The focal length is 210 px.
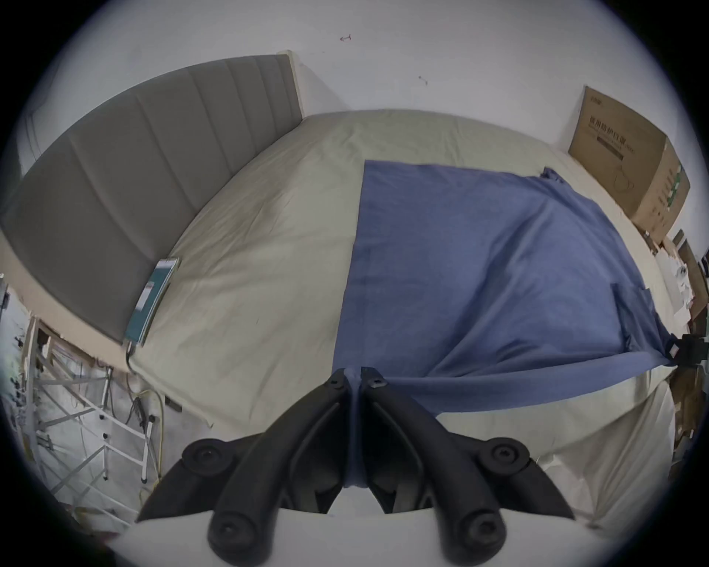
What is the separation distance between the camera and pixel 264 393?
0.165 m

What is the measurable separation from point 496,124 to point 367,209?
1.030m

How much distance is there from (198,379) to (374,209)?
1.031 feet

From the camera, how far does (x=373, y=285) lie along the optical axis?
0.219m

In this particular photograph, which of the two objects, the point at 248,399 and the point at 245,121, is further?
the point at 245,121

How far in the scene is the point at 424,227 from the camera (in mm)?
263

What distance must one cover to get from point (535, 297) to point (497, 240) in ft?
0.297

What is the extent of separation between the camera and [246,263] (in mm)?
257

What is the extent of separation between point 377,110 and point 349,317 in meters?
0.986

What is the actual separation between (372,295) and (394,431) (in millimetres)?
157

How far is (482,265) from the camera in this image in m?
0.217

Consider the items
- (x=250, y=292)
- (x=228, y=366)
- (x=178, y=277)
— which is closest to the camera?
(x=228, y=366)

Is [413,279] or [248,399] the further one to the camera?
[413,279]

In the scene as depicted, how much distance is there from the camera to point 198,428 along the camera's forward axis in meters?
0.144

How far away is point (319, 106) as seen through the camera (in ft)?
2.551

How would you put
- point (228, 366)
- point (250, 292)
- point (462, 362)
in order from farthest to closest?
point (250, 292) > point (228, 366) > point (462, 362)

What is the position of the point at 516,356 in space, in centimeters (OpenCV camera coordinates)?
(15.0, 6.7, 15.1)

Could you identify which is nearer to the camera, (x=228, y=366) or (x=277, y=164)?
(x=228, y=366)

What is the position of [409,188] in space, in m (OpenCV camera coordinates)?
(0.091, -0.161, 0.319)

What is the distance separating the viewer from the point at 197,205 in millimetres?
367

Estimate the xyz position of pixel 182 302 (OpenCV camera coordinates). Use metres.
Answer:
(-0.242, 0.025, 0.230)

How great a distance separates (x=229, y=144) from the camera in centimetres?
41.0

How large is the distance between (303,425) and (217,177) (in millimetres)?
567
